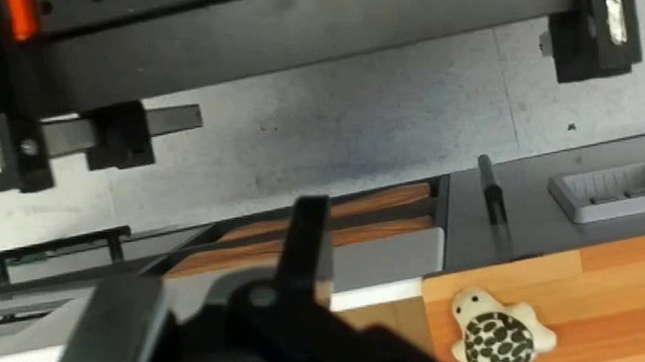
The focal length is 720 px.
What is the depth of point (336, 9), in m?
0.345
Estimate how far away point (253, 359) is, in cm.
10.8
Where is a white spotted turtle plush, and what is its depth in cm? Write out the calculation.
Location: (504, 333)
Edge pixels: (458, 359), (527, 304)
Apparent size = √((527 − 458)² + (359 − 304)²) = 88 px
Actual size ≈ 5.8 cm
Depth = focal length × actual size / apparent size = 720 × 5.8 / 88 = 47.5 cm
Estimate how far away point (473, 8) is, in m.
0.339
